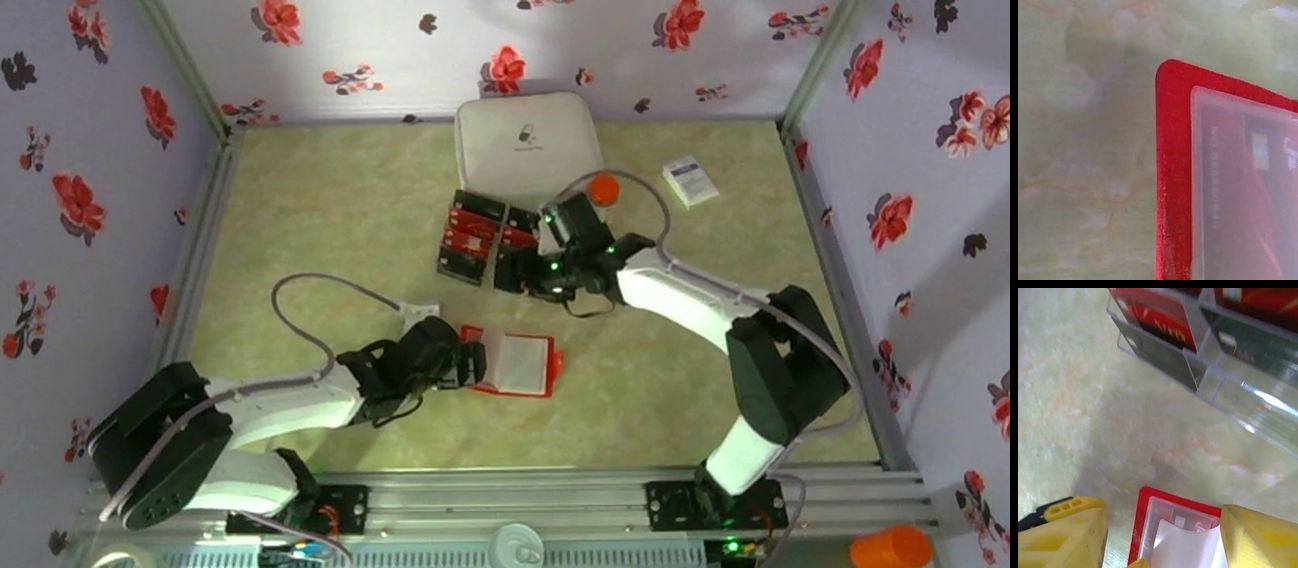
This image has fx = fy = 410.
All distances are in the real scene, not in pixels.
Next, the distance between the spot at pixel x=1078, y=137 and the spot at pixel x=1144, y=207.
30 millimeters
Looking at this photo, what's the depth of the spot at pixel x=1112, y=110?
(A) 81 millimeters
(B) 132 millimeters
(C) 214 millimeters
(B)
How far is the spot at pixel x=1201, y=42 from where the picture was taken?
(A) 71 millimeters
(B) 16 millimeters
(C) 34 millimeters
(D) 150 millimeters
(D)
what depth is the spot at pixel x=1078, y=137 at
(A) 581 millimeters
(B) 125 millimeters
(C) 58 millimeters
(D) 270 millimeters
(B)
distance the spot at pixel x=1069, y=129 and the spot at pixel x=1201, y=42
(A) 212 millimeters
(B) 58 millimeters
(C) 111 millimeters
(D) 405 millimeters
(B)
